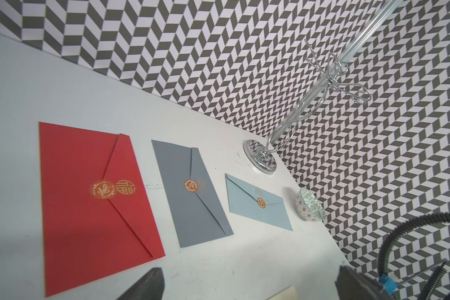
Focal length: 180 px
For alignment with the red envelope @ (101, 234), is a rightward move of the end effector required?
No

For alignment with the round orange seal @ (103, 190), is a rightward move of the end effector required?
No

Along the gripper's axis, how far is the red envelope @ (101, 234) ahead of the jaws? Roughly is fine. Write numbers in words.
Ten centimetres

